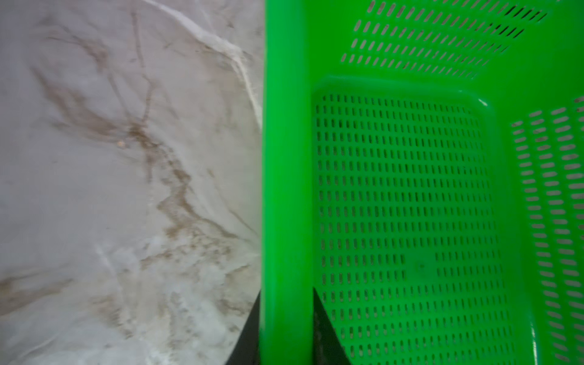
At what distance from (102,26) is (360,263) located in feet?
0.873

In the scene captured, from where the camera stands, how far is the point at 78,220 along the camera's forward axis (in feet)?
0.459

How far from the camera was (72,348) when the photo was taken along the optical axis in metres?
0.128

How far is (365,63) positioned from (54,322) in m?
0.272

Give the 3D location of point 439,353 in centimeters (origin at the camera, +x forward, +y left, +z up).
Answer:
(14.9, -11.1, -11.9)

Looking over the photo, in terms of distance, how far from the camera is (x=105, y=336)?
132 mm

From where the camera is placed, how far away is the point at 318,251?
146mm

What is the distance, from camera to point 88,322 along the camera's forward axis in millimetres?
132

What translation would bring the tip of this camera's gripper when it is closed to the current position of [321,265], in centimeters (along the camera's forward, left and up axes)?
(5.0, -2.5, -0.6)

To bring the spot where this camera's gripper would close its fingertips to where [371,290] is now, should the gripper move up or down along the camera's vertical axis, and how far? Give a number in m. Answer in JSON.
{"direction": "down", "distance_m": 0.024}

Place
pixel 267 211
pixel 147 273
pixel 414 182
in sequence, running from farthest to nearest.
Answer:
pixel 414 182, pixel 147 273, pixel 267 211

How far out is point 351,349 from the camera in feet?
0.465

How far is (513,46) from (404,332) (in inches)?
8.58

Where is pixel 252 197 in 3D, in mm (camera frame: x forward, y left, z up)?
(159, 27, -12)

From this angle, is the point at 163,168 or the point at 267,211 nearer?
the point at 267,211

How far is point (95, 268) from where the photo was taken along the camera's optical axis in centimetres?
13.7

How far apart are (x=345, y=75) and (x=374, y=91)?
0.030 metres

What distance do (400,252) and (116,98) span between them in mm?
243

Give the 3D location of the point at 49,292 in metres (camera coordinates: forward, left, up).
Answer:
(0.131, 0.153, -0.068)

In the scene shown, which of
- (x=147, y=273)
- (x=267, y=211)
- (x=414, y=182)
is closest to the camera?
(x=267, y=211)

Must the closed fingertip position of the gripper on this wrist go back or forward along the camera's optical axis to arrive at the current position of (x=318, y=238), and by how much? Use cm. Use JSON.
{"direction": "forward", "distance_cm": 5.3}

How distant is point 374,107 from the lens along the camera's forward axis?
0.175 m

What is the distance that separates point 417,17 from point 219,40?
0.495 feet

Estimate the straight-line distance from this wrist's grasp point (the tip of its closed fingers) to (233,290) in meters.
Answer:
0.068

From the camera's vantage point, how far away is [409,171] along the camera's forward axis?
0.170 meters

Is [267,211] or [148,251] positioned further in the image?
[148,251]

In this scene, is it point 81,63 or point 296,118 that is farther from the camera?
point 81,63
